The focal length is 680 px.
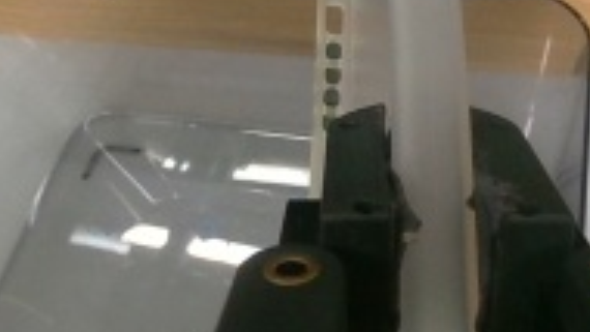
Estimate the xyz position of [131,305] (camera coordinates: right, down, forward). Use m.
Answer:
(-0.066, 0.057, 0.285)

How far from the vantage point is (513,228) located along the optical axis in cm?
7.5

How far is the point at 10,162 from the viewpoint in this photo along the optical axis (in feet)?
0.992

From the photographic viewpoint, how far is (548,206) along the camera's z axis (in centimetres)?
7.7

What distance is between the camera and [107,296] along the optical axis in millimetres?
290

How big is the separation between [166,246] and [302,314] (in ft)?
0.773

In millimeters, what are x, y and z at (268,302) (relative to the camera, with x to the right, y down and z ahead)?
(-2, 14, 69)

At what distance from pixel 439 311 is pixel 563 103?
0.452 feet

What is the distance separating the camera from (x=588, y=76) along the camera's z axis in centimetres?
17.6

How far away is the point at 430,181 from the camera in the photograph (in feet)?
0.291

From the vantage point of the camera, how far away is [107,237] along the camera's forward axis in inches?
11.96

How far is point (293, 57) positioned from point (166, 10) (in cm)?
8.8

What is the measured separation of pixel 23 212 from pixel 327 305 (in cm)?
27.6

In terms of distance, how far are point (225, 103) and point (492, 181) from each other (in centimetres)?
24.9

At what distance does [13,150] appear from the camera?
0.993 ft

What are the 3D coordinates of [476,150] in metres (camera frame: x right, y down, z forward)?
(0.025, -0.002, 0.092)

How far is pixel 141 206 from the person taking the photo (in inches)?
12.11

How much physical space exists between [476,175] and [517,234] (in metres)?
0.013
